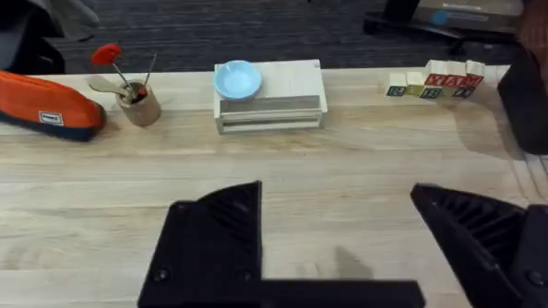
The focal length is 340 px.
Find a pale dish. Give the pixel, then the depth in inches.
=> x=238, y=81, 22.1 in
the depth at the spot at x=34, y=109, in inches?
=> 21.3
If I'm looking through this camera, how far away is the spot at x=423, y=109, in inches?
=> 24.5
